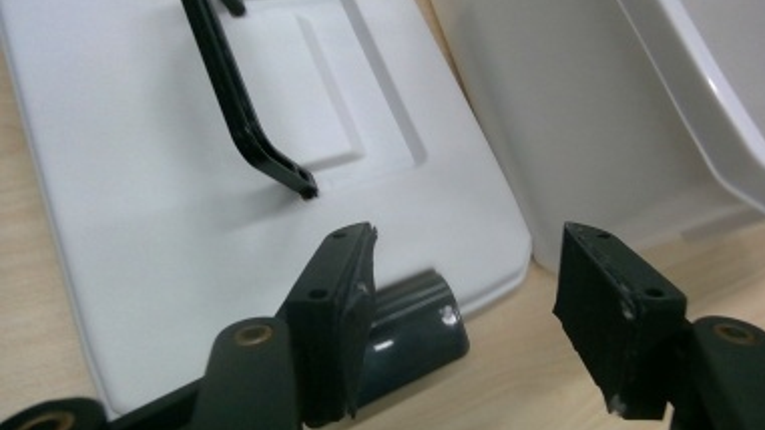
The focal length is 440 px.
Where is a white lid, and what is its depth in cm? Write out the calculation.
Location: (201, 169)
Opposite edges: (49, 204), (459, 91)
Size in pixels = sqrt((459 - 49)**2 + (204 - 91)**2) = 425 px
True size ~ 17.6 cm
Distance from the camera = focal length * true size / size in pixels = 440 * 17.6 / 425 = 18.2 cm
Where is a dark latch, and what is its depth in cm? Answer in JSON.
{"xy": [418, 324], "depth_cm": 16.4}
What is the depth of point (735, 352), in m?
0.063
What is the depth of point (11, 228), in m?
0.169
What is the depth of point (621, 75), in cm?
14.4
